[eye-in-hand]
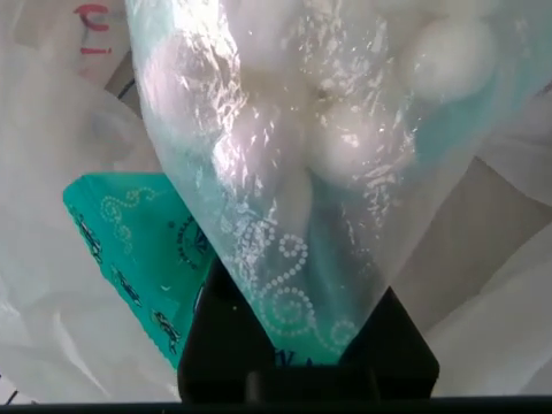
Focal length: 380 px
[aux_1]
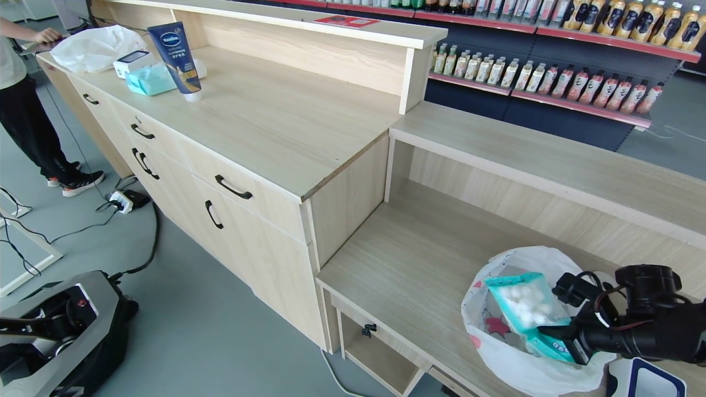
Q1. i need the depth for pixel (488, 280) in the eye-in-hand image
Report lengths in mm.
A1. 188 millimeters

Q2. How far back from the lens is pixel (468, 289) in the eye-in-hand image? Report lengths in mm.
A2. 192 millimeters

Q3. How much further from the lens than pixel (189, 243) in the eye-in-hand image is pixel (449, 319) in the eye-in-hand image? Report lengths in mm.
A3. 97 millimeters

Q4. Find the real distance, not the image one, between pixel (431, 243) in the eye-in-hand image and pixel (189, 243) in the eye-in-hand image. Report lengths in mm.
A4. 150 millimeters

